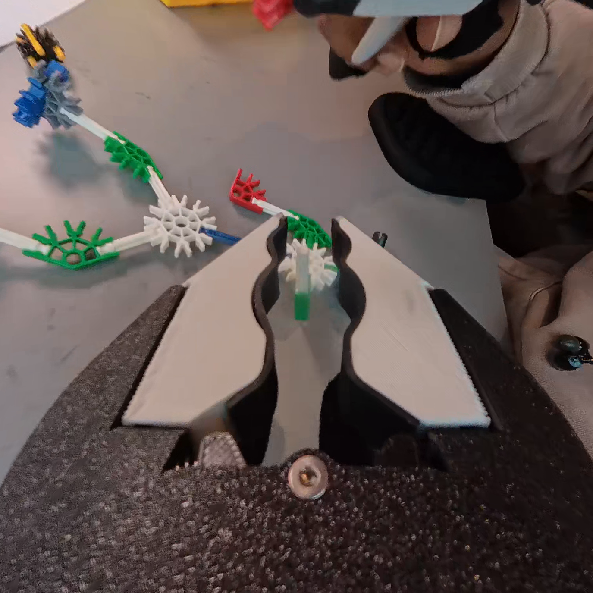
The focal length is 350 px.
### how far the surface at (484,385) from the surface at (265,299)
60 millimetres.

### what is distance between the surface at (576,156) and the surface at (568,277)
146 millimetres.

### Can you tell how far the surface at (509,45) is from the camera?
202 millimetres.

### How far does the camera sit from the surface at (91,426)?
68 millimetres.

